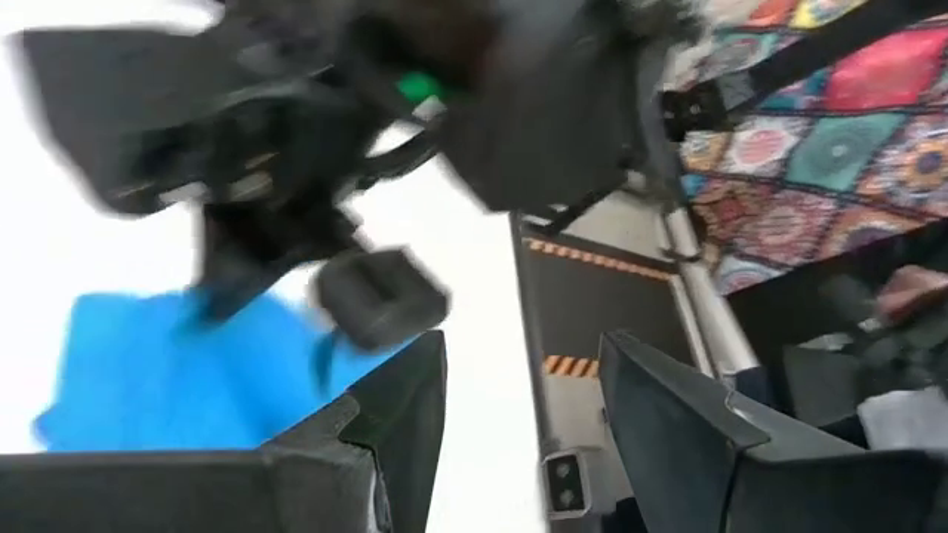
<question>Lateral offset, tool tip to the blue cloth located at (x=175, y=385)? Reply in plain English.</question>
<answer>Measured sideways from the fingers, the position of the blue cloth is 18.9 cm left.</answer>
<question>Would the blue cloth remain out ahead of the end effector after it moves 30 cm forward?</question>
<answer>no</answer>
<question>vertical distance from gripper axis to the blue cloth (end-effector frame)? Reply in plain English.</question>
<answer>Looking through the wrist camera, the vertical separation between the gripper's forward line and the blue cloth is 10.3 cm down.</answer>
